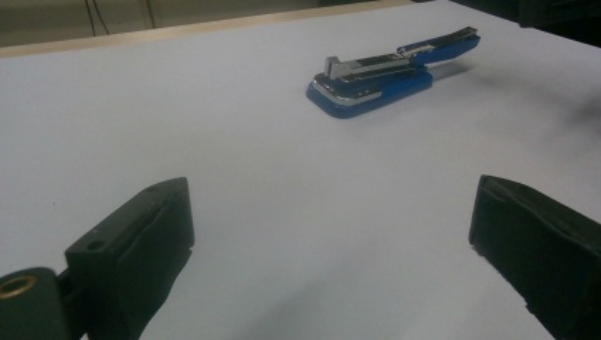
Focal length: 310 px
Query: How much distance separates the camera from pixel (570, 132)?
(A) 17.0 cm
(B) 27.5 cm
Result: (B) 27.5 cm
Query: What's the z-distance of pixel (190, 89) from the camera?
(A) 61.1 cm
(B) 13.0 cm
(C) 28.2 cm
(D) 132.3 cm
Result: (C) 28.2 cm
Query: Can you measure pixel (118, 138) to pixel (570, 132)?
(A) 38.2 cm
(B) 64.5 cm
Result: (A) 38.2 cm
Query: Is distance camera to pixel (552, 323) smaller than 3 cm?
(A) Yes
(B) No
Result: (B) No
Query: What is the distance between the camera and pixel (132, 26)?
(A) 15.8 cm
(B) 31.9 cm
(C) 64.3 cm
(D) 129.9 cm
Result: (D) 129.9 cm
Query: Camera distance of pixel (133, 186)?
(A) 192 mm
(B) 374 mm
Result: (A) 192 mm
